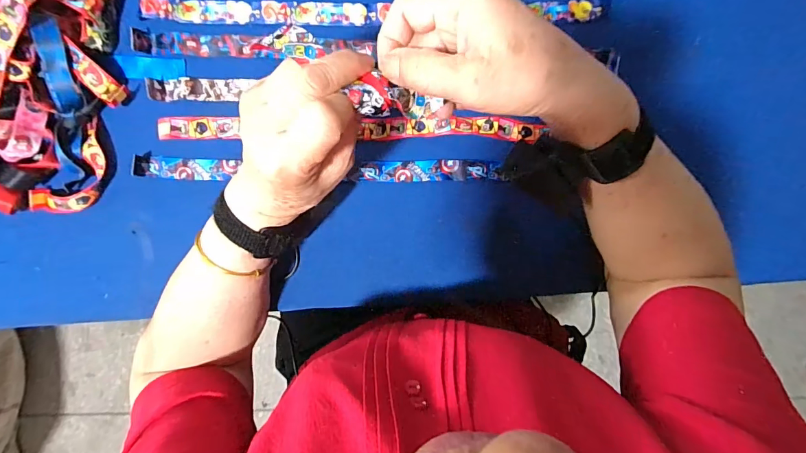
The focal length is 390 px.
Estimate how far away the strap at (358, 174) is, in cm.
38.9
